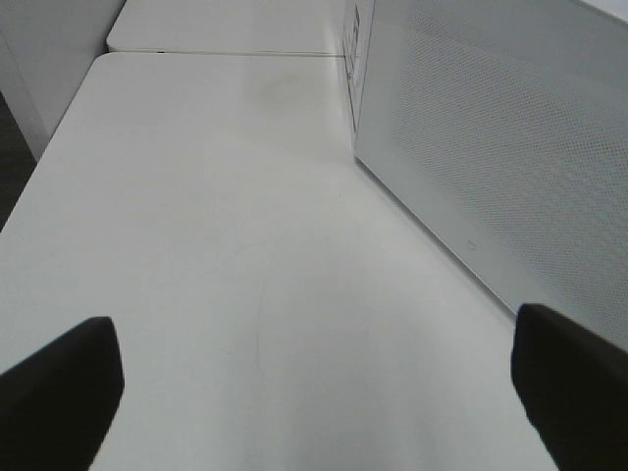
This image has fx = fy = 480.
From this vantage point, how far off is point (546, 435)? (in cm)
Estimated at 10.8 centimeters.
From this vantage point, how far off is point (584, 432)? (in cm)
Estimated at 9.4 centimeters.
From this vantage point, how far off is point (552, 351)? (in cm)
Estimated at 10.3 centimeters.
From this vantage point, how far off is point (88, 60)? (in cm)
Estimated at 67.0 centimeters.
